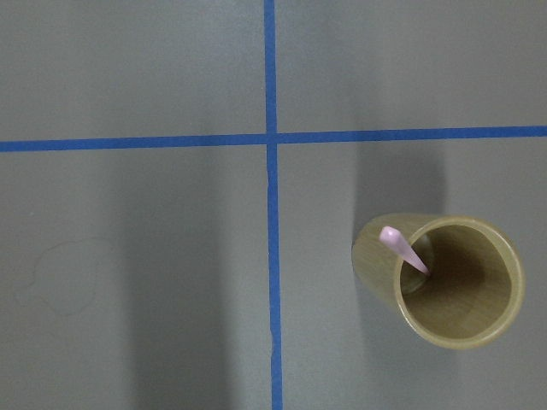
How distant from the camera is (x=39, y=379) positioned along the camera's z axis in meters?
0.372

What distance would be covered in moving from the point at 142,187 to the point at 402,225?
236mm

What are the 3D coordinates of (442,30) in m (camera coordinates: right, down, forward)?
(0.156, -0.162, 0.367)

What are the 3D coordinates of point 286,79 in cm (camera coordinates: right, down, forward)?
(1.1, -11.6, 37.0)

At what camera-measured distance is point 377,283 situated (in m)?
0.281

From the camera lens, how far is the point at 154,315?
0.370 m

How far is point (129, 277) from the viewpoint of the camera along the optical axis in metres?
0.371

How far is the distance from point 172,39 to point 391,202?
25.7cm

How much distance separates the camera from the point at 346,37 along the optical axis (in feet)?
1.210

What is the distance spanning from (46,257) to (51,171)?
82 mm

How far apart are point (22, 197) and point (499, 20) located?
47.8 centimetres

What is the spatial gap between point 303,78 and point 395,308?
22.3cm

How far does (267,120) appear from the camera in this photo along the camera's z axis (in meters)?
0.370

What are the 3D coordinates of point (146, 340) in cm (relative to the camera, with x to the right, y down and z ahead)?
(-12.0, 12.8, 37.0)

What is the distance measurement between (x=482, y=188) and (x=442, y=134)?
6.2cm

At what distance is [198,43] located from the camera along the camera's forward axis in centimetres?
37.1

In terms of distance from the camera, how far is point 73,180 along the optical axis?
1.223 ft

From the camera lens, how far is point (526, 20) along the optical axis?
1.201 feet
